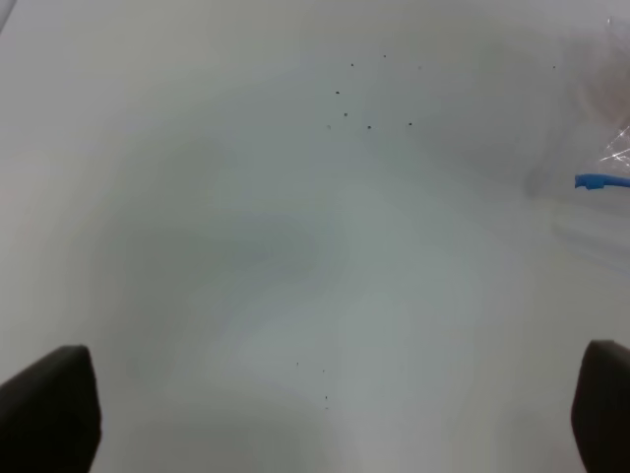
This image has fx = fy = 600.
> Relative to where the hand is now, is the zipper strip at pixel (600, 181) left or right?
From what I can see, right.
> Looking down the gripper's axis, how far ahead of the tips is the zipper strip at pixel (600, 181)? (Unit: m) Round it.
0.33 metres or so.
